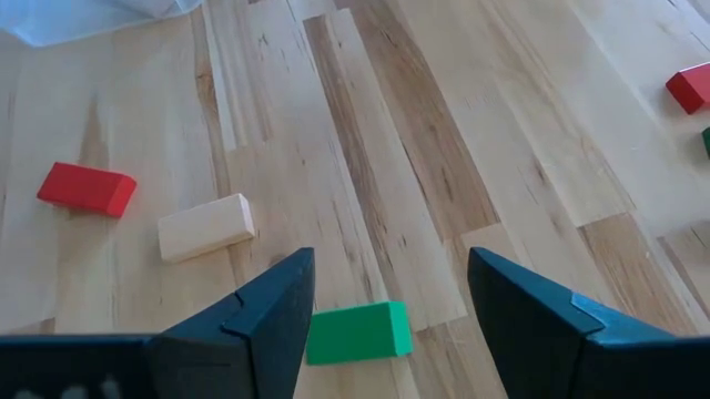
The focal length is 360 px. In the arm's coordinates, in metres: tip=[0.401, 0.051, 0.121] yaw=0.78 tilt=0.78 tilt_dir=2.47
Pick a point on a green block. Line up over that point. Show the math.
Green block: at (361, 333)
Spot straight below the gripper: (403, 309)
Offset right in the picture: about -0.025 m
Offset up in the picture: about -0.013 m
Picture right, in the arm's axes = (cos(yaw), sin(yaw)) = (cos(0.78), sin(0.78)) = (0.711, 0.703)
Picture up, in the arm's axes = (-sin(yaw), cos(yaw)) = (-0.703, 0.711)
Move = offset right * picture right + offset up * picture up = -0.025 * (0.711, 0.703) + (-0.013) * (-0.703, 0.711) = (-0.009, -0.027) m
New position = tip + move = (0.401, 0.051) + (-0.009, -0.027) = (0.392, 0.024) m
Distance to move = sqrt((-0.009)^2 + (-0.027)^2) = 0.028 m
Already lined up (within 0.02 m)? 0.028 >= 0.02, so no
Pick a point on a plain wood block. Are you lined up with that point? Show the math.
Plain wood block: at (211, 226)
Spot straight below the gripper: (403, 309)
Offset right in the picture: about -0.128 m
Offset up in the picture: about 0.054 m
Picture right, in the arm's axes = (cos(yaw), sin(yaw)) = (cos(0.78), sin(0.78)) = (0.711, 0.703)
Picture up, in the arm's axes = (-sin(yaw), cos(yaw)) = (-0.703, 0.711)
Move = offset right * picture right + offset up * picture up = -0.128 * (0.711, 0.703) + 0.054 * (-0.703, 0.711) = (-0.129, -0.052) m
New position = tip + move = (0.401, 0.051) + (-0.129, -0.052) = (0.272, -0.001) m
Distance to move = sqrt((-0.129)^2 + (-0.052)^2) = 0.139 m
Lined up (within 0.02 m)? 0.139 >= 0.02, so no
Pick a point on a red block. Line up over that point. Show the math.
Red block: at (80, 187)
Spot straight below the gripper: (403, 309)
Offset right in the picture: about -0.233 m
Offset up in the picture: about 0.086 m
Picture right, in the arm's axes = (cos(yaw), sin(yaw)) = (cos(0.78), sin(0.78)) = (0.711, 0.703)
Picture up, in the arm's axes = (-sin(yaw), cos(yaw)) = (-0.703, 0.711)
Move = offset right * picture right + offset up * picture up = -0.233 * (0.711, 0.703) + 0.086 * (-0.703, 0.711) = (-0.226, -0.103) m
New position = tip + move = (0.401, 0.051) + (-0.226, -0.103) = (0.175, -0.052) m
Distance to move = sqrt((-0.226)^2 + (-0.103)^2) = 0.248 m
Already lined up (within 0.02 m)? 0.248 >= 0.02, so no
